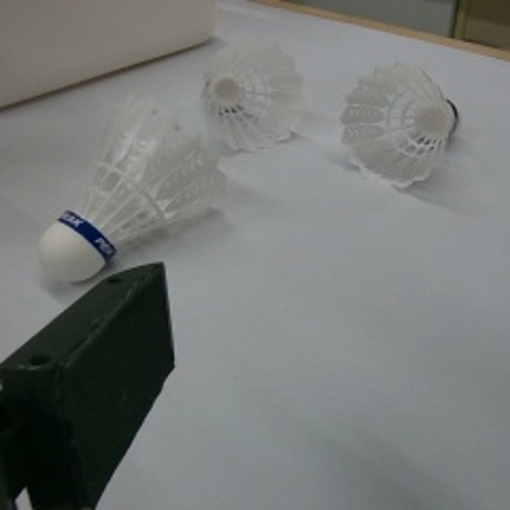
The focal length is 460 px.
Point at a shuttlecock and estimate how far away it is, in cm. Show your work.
Position in the image: (158, 183)
Edge pixels: (96, 272), (184, 126)
Apparent size = sqrt((184 - 96)**2 + (272 - 126)**2) = 170 px
Real size ~ 7.1 cm
Depth = focal length * real size / apparent size = 460 * 7.1 / 170 = 19.2 cm
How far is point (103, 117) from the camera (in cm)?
31.4
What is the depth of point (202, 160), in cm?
20.1
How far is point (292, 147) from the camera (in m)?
0.285
